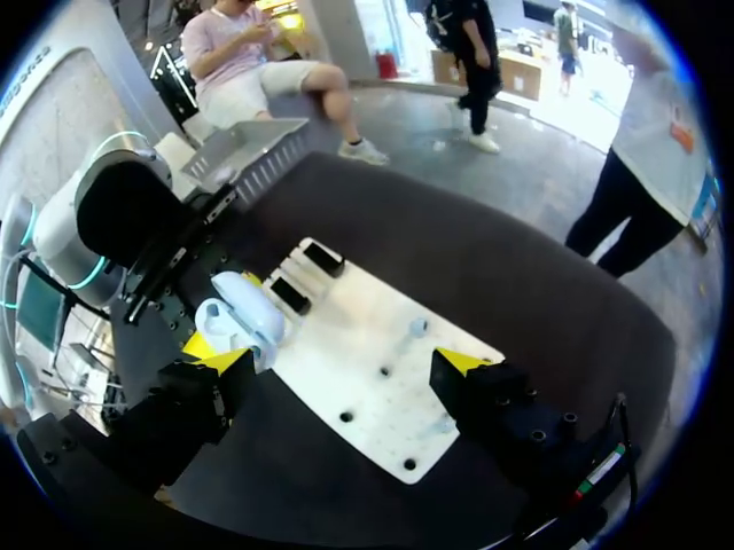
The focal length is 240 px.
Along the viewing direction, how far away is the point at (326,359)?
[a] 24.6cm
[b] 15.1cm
[a]
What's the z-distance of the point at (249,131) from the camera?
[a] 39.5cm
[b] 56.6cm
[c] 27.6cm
[b]
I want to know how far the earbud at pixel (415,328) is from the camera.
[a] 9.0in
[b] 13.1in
[a]
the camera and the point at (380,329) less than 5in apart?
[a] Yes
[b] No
[b]
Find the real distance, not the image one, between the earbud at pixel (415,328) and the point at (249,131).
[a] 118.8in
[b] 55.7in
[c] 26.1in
[c]
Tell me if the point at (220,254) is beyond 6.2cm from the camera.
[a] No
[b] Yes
[b]
